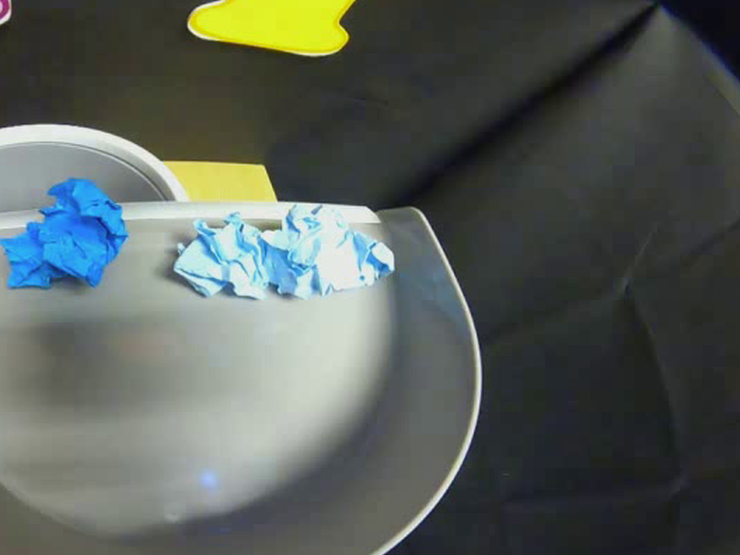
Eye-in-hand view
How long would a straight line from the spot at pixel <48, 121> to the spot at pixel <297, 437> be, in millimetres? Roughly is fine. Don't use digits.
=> Four hundred forty-nine millimetres.
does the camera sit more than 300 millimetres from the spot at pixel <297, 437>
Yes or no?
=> No.
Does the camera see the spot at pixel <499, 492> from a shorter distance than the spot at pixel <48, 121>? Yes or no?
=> No.
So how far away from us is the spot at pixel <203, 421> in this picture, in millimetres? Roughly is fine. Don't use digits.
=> One hundred forty-two millimetres.
